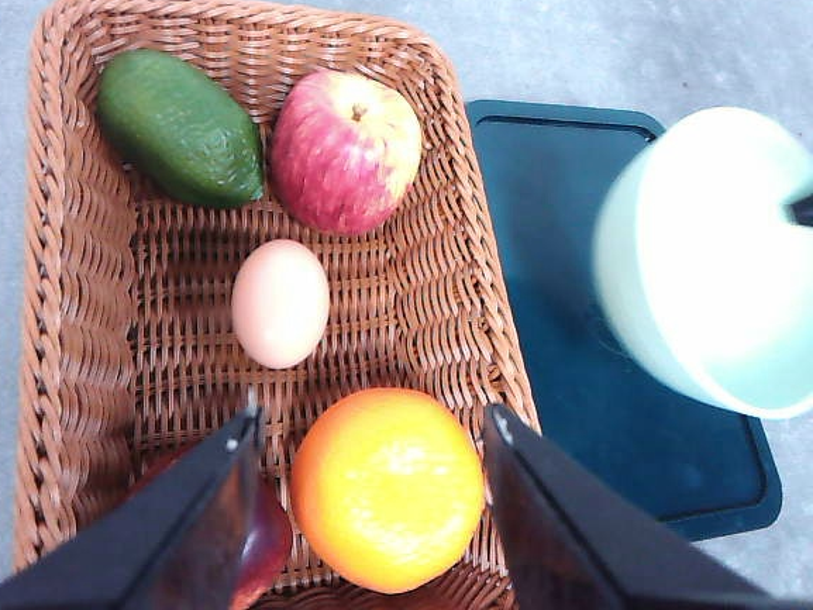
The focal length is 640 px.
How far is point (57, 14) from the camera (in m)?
0.277
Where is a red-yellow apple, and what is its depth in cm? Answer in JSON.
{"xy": [348, 134], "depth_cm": 27.8}
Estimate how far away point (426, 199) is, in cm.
33.2
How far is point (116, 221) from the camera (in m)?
0.294
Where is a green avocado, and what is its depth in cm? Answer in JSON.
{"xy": [172, 123], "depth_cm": 27.5}
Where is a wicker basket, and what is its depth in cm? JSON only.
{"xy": [134, 366], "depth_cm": 28.6}
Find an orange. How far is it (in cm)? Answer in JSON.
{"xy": [385, 479], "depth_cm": 24.0}
